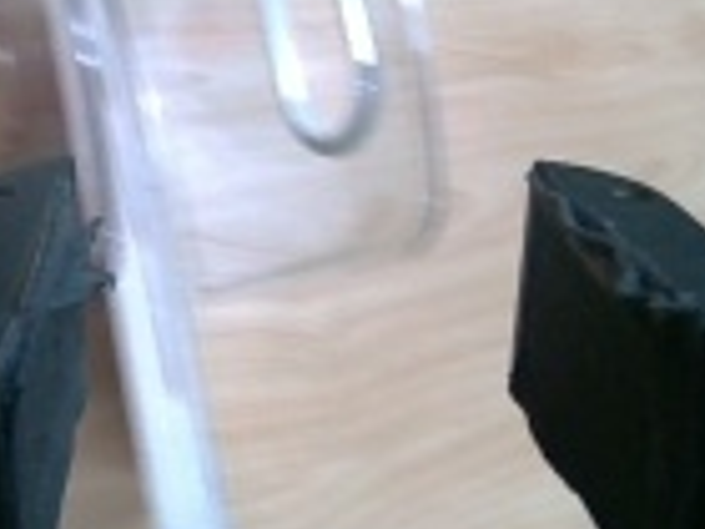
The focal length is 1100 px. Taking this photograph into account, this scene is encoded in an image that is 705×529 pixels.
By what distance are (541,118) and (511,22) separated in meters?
0.047

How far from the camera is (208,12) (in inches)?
13.28

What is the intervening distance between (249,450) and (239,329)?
4.4 centimetres

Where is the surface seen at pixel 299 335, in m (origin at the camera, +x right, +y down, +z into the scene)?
(-0.022, 0.027, 0.418)

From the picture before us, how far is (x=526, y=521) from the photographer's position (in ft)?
1.543

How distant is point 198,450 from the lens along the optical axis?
0.825 feet

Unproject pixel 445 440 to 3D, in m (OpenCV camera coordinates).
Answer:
(0.035, 0.071, 0.451)

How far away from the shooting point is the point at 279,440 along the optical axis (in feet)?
1.328

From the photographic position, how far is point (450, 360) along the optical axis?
461mm

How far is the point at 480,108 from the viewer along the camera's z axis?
0.498 meters

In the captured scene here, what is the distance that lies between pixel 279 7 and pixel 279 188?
0.053 meters

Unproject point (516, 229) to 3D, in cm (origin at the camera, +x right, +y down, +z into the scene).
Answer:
(7.0, -1.6, 49.7)

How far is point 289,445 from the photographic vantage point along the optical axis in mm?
408

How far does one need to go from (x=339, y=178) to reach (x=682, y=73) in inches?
13.39

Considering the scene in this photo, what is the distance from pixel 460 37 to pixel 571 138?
0.246 feet

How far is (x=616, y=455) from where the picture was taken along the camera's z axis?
0.303 feet

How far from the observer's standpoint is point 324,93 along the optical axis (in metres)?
0.311
